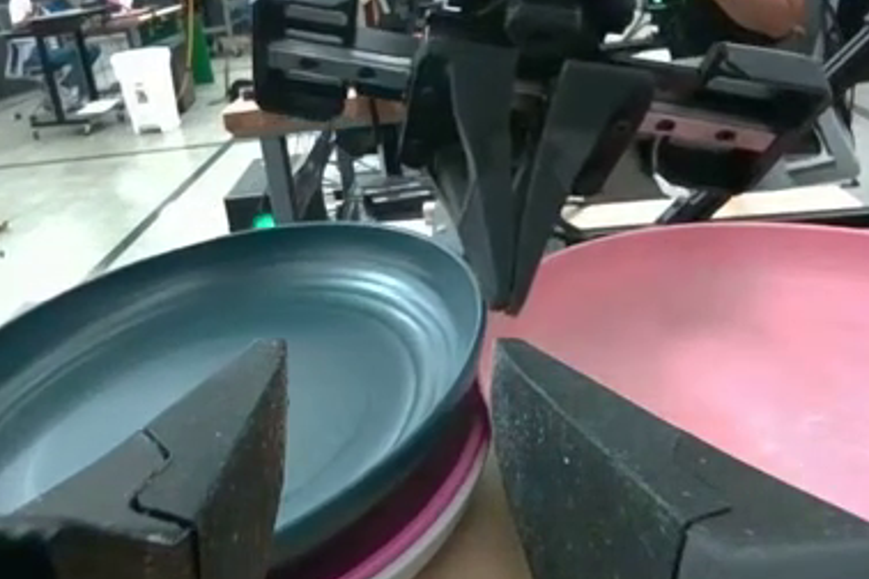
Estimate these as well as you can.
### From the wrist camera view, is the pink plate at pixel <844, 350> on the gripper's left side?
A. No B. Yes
A

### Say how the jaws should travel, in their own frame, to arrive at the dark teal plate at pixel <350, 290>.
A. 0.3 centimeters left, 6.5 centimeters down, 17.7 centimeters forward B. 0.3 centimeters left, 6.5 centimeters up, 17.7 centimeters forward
A

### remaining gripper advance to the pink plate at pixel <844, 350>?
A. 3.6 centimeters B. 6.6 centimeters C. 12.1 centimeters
C

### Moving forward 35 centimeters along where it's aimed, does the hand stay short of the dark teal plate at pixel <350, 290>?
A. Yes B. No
B

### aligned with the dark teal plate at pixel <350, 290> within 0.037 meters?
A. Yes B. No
B

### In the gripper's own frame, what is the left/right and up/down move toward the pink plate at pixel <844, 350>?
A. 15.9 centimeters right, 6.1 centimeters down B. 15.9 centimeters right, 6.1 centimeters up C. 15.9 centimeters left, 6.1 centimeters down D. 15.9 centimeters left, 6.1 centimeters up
A

